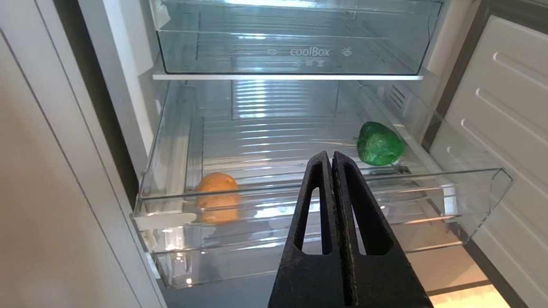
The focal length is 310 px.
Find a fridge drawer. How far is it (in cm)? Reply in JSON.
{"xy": [243, 37], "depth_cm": 46.1}
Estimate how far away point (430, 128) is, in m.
0.564
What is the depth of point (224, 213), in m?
0.325
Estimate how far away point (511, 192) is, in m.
0.418
